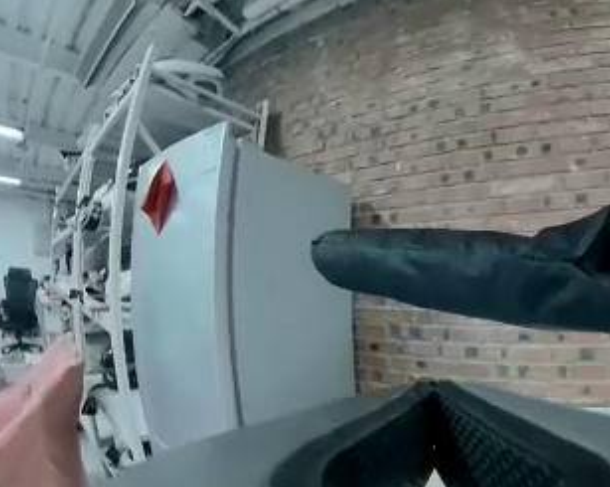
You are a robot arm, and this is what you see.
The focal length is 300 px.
### What's the spatial distance between the spot at pixel 593,269 and the umbrella near 461,277? Roughly is fine. Reply in plain English.
approx 9 cm

### If you stretched a string from the spot at pixel 422,167 straight to the spot at pixel 489,328, how long would it be? Roughly is fine. Reply in plain English.
Straight line: 60 cm.

### quick q: the umbrella near 461,277 farther from cam than the spot at pixel 537,179?
No

### Determine the additional camera distance of the spot at pixel 422,167 over the spot at pixel 489,328. Roughly is fine. Reply in plain English.
19 cm.

### Compared with the spot at pixel 289,112, is the spot at pixel 593,269 farther from the camera?
No

